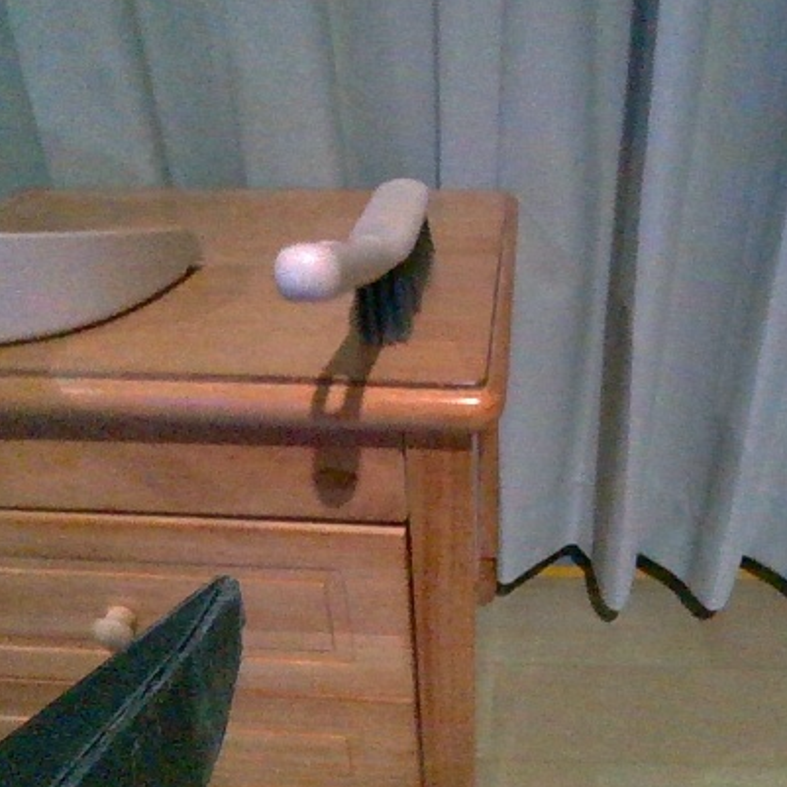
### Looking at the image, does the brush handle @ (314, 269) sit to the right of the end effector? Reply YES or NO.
NO

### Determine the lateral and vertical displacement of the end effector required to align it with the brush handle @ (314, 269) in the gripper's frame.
left by 7.9 centimeters, then down by 3.2 centimeters

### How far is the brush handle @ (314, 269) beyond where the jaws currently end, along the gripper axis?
22.9 centimeters

